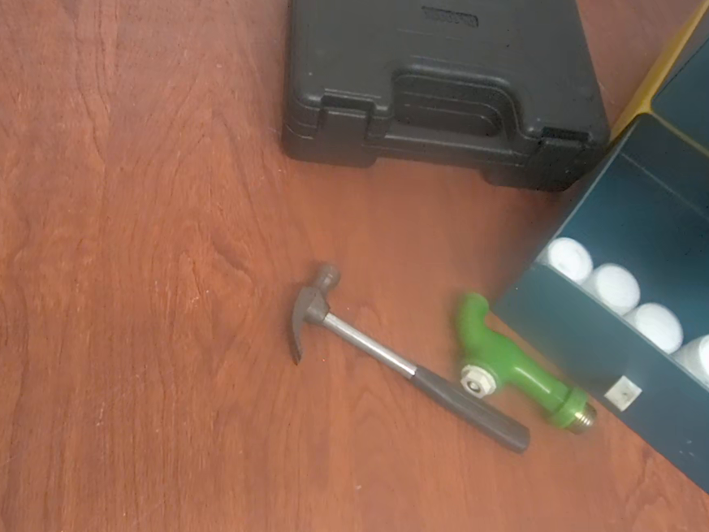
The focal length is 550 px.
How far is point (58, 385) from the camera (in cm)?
32.5
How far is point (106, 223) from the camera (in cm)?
37.1
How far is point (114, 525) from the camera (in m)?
0.30
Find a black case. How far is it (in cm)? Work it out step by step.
Position in the image: (438, 45)
Edges: (289, 36), (594, 74)
Size in the image = √((594 − 289)² + (74 − 36)²) = 307 px
True size ≈ 22.2 cm
Distance from the camera = focal length × true size / size in the image = 550 × 22.2 / 307 = 39.8 cm
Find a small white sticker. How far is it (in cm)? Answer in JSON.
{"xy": [621, 393], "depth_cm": 33.8}
